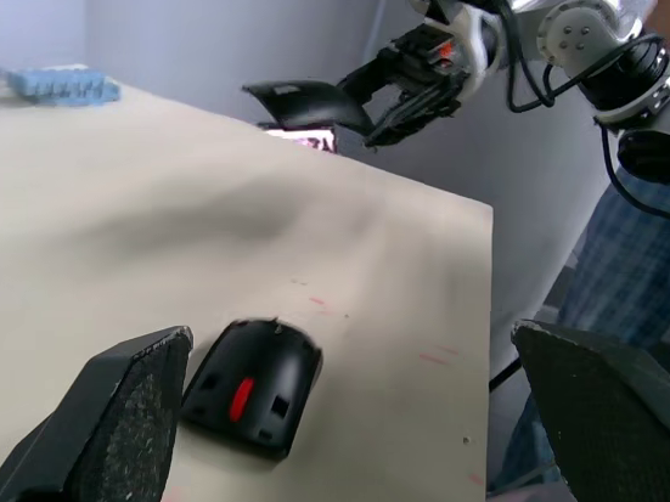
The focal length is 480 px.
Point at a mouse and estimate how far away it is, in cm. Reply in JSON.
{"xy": [247, 394], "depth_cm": 23.1}
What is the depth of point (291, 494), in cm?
21.7
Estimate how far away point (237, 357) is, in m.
0.252
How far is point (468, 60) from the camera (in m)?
0.349
